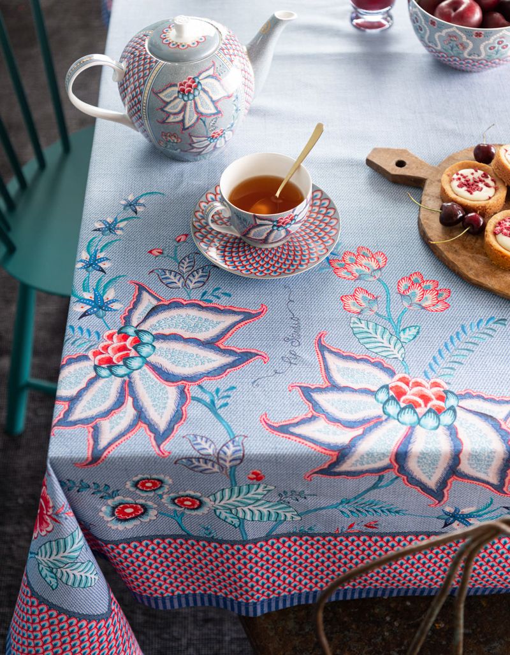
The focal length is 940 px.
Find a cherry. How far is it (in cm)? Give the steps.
Pixel: (468, 226)
Edge pixels: (431, 243), (482, 218)
Apparent span = √((482 - 431)² + (243 - 218)²) = 57 px
Real span ≈ 6.2 cm
Depth = focal length · real span / apparent span = 940 · 6.2 / 57 = 102.2 cm
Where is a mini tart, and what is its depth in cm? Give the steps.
Pixel: (473, 188)
Edge pixels: (442, 175), (504, 201)
Apparent span = √((504 - 442)² + (201 - 175)²) = 67 px
Real span ≈ 7.6 cm
Depth = focal length · real span / apparent span = 940 · 7.6 / 67 = 106.6 cm
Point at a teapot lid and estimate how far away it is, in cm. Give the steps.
Pixel: (183, 39)
Edge pixels: (147, 42), (220, 36)
Apparent span = √((220 - 147)² + (42 - 36)²) = 73 px
Real span ≈ 8.2 cm
Depth = focal length · real span / apparent span = 940 · 8.2 / 73 = 105.6 cm
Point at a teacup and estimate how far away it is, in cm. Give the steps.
Pixel: (259, 222)
Edge pixels: (222, 232), (303, 165)
Apparent span = √((303 - 222)² + (232 - 165)²) = 105 px
Real span ≈ 11.4 cm
Depth = focal length · real span / apparent span = 940 · 11.4 / 105 = 102.1 cm
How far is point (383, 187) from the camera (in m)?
1.11
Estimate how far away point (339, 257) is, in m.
1.04
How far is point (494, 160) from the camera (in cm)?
106.4
